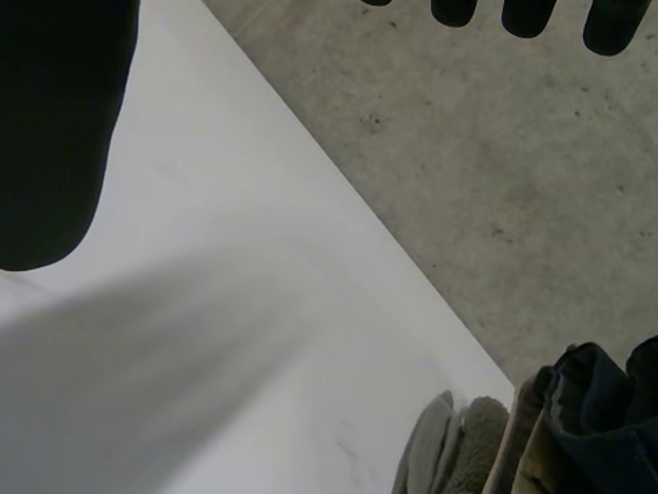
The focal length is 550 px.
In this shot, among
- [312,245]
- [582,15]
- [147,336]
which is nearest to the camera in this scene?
[147,336]

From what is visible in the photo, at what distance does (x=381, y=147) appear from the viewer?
0.68 m

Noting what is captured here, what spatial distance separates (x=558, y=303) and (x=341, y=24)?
43.5cm

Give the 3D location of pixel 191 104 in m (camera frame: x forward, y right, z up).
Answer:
(0.473, -0.118, 0.124)

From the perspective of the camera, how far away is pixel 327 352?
38.7 cm

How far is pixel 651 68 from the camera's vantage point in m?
0.57

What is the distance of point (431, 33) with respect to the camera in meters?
0.63

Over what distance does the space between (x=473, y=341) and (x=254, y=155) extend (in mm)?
358

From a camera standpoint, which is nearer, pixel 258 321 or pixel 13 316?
pixel 13 316

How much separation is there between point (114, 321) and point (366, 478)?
174 mm

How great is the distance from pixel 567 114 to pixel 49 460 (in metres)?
0.59

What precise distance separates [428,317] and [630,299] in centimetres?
24.6

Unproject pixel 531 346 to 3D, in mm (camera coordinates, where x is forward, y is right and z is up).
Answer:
(675, 252, -124)

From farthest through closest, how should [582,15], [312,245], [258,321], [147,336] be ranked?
[582,15]
[312,245]
[258,321]
[147,336]

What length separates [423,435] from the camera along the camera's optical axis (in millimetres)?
392

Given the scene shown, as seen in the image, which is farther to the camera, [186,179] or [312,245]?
[312,245]

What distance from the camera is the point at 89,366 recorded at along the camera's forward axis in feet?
0.77

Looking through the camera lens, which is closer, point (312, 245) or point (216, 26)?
point (312, 245)

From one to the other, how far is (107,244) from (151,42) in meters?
0.28

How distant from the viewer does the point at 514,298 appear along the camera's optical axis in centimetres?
66.9

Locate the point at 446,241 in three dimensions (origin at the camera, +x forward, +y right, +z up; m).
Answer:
(0.680, 0.148, 0.007)

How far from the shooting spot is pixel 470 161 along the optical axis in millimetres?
650

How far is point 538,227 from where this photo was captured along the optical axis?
2.104ft
